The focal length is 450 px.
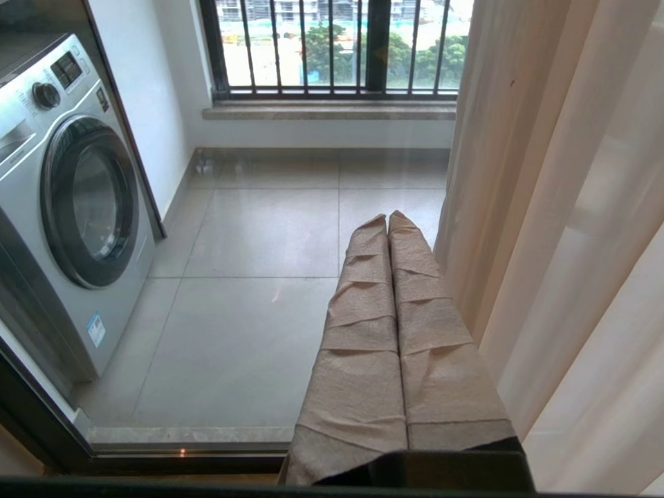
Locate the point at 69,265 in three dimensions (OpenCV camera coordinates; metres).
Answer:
(-0.642, 0.042, 1.110)

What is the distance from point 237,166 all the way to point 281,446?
1328 millimetres

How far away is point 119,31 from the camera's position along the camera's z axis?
145.2 cm

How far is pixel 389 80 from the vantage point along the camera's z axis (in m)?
2.024

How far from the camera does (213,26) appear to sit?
6.180 ft

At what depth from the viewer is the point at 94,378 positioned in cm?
130.6

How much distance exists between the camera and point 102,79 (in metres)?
1.326

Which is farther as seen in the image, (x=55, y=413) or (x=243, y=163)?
(x=243, y=163)

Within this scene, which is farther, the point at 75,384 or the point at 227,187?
the point at 227,187

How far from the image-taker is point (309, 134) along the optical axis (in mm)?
2084

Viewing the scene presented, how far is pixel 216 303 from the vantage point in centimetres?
154.3

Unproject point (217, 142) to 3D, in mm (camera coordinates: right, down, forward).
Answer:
(-531, -498, 2110)

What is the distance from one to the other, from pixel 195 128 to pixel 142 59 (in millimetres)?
453

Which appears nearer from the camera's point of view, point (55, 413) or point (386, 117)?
point (55, 413)

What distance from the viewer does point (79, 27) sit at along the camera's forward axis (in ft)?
4.074

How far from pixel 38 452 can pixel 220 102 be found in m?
1.526

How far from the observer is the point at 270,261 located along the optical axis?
5.517 ft

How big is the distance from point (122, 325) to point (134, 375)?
6.51 inches

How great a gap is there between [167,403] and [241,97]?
4.509ft

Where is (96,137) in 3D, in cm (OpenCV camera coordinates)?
(-63.5, -30.0, 122.4)

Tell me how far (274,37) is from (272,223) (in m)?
0.808
